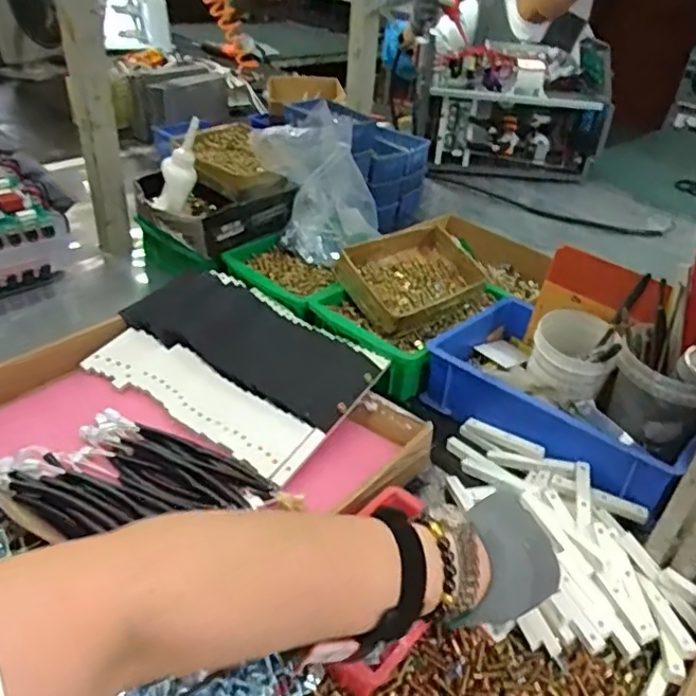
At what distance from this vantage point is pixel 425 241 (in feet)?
3.035

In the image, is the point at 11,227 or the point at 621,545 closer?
the point at 621,545

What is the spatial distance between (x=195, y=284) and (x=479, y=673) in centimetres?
62.8

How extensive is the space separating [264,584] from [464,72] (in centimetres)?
133.8

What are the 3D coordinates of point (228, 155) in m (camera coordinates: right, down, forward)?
(-0.198, -0.321, 1.019)

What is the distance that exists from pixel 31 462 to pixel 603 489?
1.843ft

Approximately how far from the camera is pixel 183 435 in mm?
686

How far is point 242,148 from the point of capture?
3.374 feet

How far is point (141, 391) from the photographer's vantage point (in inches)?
29.92

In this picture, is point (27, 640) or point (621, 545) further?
point (621, 545)

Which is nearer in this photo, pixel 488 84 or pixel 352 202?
pixel 352 202

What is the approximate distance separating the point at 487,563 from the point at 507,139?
1.284 m

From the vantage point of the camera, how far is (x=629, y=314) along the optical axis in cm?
69.7

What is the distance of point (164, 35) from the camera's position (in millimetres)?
2514

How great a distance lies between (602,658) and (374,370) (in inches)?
14.65

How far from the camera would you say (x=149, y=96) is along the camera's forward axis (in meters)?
1.534

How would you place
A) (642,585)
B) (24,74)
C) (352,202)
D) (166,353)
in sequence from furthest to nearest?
(24,74)
(352,202)
(166,353)
(642,585)

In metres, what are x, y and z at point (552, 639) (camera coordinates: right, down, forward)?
(0.165, 0.234, 0.496)

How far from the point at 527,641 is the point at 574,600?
5.4 centimetres

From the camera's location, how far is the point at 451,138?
57.58 inches

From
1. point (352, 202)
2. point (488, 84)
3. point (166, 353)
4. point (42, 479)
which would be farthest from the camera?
point (488, 84)

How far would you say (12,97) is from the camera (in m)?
2.113

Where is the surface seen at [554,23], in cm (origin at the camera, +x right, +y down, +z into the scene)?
(57.1, -89.6, 163.9)
